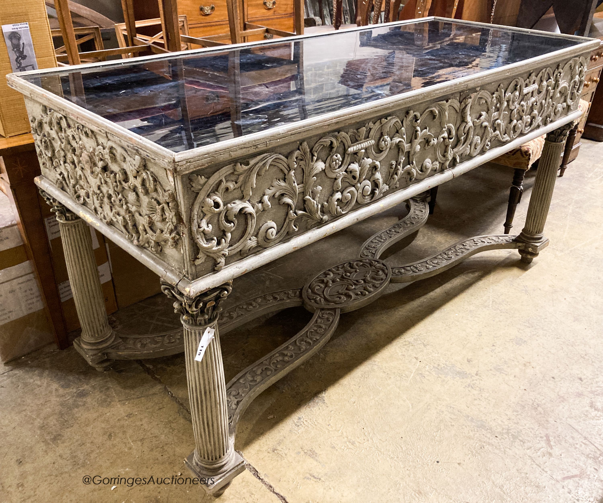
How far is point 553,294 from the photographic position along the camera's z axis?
2615 millimetres

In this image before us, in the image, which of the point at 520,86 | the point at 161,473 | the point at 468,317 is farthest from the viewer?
the point at 468,317

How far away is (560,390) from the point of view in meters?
2.05

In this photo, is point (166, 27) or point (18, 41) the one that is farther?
point (166, 27)

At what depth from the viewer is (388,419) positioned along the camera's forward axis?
75.0 inches

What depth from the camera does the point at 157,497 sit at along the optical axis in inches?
63.2

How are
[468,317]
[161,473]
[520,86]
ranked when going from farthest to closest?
1. [468,317]
2. [520,86]
3. [161,473]

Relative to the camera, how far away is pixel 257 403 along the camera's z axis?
6.46ft

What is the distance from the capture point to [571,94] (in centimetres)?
243

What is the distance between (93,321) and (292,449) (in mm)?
888

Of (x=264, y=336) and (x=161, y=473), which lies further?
(x=264, y=336)

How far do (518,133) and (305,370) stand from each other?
1.33 meters

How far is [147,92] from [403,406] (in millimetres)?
1413

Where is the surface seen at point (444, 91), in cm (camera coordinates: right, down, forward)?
(46, -51, 167)

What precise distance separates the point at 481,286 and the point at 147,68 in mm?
1884

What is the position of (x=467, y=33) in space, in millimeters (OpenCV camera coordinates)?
(850, -1116, 2674)

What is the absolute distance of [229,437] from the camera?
164 cm

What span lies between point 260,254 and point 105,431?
37.9 inches

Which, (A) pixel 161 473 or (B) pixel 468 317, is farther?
(B) pixel 468 317

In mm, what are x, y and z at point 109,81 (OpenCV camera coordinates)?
(-621, -549, 1688)

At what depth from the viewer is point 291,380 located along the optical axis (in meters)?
2.08

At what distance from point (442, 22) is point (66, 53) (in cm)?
217

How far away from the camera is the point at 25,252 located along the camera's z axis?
1999 mm
